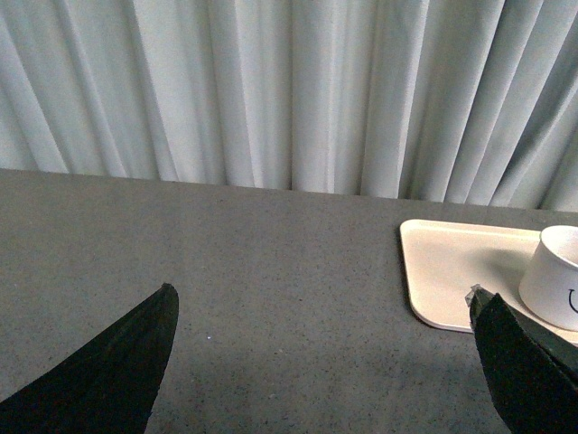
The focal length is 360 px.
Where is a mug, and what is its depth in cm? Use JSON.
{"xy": [557, 276], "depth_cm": 38.4}
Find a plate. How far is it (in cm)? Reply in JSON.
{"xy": [452, 272], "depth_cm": 49.3}
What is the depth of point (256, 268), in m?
0.50
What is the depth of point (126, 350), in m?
0.07
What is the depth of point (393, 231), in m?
0.59
